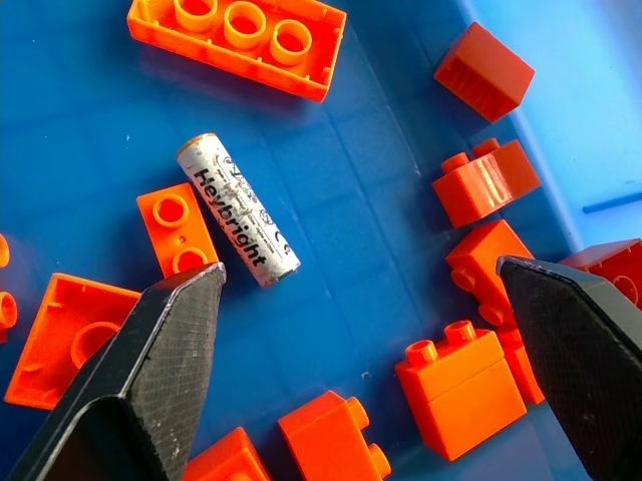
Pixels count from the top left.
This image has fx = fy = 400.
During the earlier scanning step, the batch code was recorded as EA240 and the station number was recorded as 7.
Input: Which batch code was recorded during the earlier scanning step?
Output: The recorded batch code was EA240.
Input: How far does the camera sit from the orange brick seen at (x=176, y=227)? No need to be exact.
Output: 11 centimeters
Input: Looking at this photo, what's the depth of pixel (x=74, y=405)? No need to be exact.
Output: 5 centimeters
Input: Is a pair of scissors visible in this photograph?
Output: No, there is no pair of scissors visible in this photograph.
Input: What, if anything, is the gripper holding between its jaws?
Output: The gripper is holding nothing between its jaws.
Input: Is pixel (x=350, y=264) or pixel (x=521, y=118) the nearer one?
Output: pixel (x=350, y=264)
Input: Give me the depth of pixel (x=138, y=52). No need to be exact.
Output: 12 centimeters
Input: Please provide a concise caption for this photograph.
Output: Battery among orange bricks on a blue surface
